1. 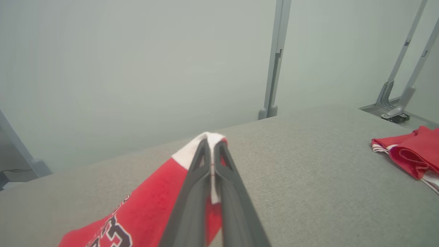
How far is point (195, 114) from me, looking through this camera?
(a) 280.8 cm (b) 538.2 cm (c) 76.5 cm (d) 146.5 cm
(c)
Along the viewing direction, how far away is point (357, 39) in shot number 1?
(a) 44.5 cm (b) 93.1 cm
(b)
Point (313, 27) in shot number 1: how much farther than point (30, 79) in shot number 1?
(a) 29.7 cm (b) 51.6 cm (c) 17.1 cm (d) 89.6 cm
(a)
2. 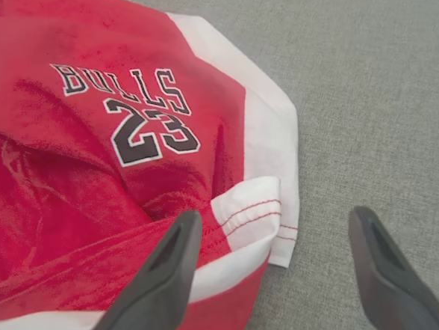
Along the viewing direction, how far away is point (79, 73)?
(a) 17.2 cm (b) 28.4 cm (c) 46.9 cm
(a)
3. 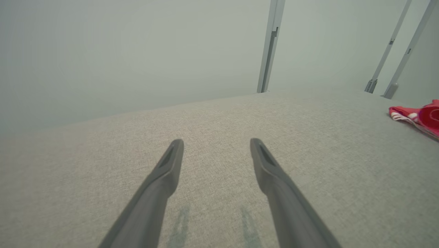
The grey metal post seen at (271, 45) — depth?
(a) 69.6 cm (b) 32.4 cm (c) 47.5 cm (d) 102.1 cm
(a)
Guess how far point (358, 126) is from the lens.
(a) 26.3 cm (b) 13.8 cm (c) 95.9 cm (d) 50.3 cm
(a)
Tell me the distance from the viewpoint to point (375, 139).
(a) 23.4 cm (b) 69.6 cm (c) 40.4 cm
(a)
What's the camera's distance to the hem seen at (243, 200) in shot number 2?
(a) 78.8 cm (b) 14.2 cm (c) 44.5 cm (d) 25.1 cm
(b)
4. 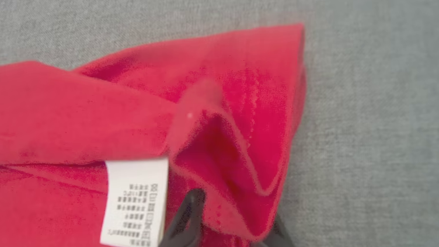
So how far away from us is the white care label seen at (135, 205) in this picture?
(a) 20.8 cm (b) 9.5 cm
(b)
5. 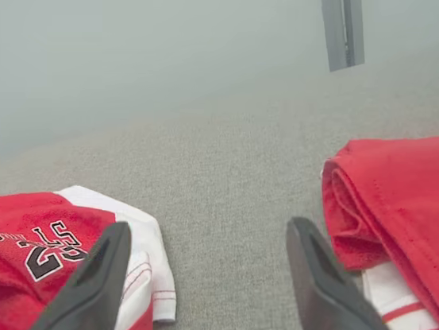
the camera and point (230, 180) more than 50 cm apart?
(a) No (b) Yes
(a)
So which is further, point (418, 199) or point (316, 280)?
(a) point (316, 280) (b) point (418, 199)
(b)
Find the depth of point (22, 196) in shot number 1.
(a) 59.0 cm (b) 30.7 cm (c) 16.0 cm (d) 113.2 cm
(b)
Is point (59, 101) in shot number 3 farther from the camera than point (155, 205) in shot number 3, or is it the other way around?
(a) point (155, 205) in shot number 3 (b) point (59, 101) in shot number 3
(b)
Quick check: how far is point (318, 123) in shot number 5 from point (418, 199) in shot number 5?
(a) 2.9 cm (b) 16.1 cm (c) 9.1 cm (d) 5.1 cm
(b)
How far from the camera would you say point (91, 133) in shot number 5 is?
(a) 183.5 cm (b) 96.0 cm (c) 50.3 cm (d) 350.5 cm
(c)
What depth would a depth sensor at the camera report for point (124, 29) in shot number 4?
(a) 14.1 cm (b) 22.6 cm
(a)
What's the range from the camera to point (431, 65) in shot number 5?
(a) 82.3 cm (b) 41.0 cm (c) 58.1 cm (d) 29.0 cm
(b)
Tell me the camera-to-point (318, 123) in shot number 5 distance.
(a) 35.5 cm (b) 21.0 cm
(a)
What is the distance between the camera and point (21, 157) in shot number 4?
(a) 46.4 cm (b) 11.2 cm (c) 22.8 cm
(b)
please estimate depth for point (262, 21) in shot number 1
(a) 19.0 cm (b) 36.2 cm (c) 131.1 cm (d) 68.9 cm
(d)
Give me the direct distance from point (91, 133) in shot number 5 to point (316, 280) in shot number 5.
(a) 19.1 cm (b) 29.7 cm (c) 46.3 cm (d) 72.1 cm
(c)
